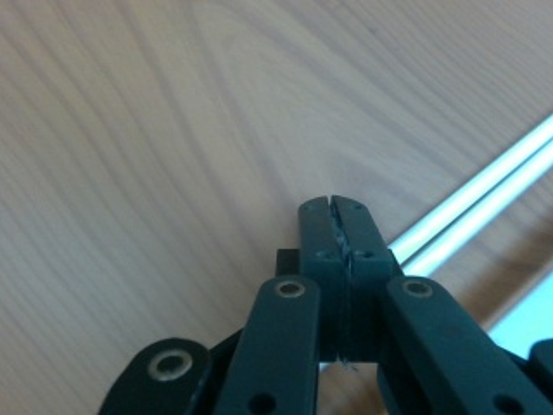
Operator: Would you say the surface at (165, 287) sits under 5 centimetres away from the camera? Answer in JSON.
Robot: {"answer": false}
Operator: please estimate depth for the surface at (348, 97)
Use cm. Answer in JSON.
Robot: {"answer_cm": 11.7}
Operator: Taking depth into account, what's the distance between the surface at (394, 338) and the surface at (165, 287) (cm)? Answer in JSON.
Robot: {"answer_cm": 7.4}
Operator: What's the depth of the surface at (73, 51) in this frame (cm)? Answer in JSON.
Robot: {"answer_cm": 12.8}
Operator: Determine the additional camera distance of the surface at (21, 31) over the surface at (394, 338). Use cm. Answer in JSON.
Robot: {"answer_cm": 6.4}
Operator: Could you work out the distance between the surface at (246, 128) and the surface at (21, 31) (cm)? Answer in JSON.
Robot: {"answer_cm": 8.5}
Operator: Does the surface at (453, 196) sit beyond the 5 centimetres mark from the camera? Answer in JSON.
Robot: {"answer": true}
